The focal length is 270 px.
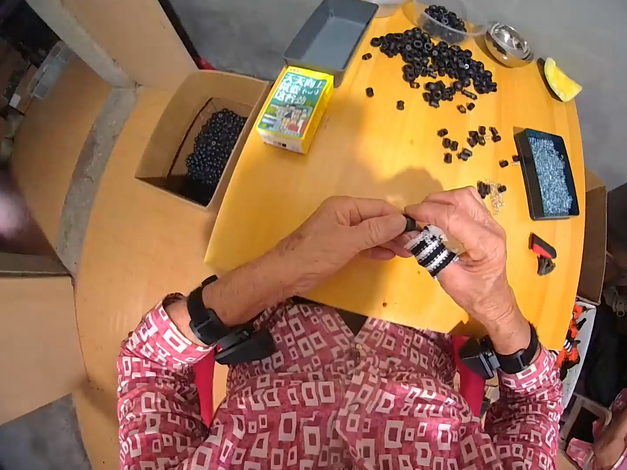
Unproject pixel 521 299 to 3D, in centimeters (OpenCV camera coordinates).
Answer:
(30.1, 9.7, 29.7)

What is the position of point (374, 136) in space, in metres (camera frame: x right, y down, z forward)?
(0.078, -0.131, 0.331)

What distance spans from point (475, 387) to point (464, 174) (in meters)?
0.313

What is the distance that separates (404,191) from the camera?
320 mm

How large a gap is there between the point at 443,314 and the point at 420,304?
0.037 meters

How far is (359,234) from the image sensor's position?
21.5 centimetres

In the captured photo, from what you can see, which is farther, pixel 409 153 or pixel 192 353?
pixel 409 153

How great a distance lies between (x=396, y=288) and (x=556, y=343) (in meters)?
0.320

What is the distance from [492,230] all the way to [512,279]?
198mm

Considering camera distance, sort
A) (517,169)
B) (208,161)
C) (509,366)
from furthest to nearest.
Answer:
(208,161) > (517,169) > (509,366)

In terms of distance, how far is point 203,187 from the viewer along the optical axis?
832 mm

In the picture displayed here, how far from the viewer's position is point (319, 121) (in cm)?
33.1

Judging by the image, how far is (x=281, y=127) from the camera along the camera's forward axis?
29.3 centimetres

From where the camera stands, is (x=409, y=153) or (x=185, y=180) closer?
(x=409, y=153)

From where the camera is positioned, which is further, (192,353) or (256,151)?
(256,151)

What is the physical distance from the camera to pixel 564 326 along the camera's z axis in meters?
0.280

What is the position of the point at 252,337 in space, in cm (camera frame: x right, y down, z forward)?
(-6.4, 10.3, 25.3)

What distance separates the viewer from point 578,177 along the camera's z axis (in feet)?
1.010

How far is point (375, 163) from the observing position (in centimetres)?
32.6

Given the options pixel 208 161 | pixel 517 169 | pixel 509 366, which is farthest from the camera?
pixel 208 161

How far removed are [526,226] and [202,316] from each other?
1.443 feet

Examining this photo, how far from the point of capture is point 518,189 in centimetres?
31.4

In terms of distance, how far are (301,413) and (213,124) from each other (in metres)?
0.878
